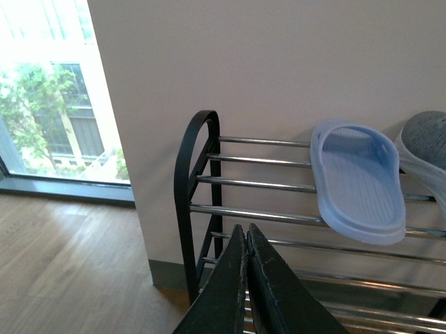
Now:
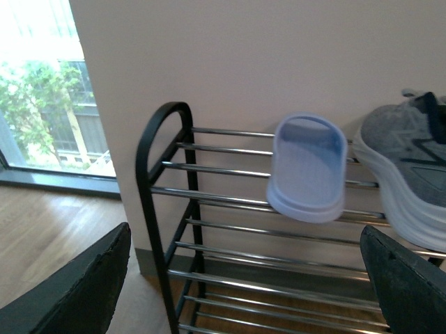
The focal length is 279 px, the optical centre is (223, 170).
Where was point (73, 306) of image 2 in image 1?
on the gripper
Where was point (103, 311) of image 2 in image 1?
on the gripper
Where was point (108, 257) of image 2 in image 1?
on the gripper
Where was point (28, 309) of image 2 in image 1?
on the gripper
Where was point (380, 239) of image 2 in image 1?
on the gripper
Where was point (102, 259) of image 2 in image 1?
on the gripper
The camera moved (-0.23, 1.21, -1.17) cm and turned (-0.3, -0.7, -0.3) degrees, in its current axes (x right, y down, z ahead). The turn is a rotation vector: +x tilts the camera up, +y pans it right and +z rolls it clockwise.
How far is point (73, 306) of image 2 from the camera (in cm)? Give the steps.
In image 1: it moves with the camera, so can't triangulate
Depth by eye ≈ 6.6 cm
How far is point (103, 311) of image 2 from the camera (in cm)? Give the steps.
In image 1: it moves with the camera, so can't triangulate
Depth by eye ≈ 8.0 cm
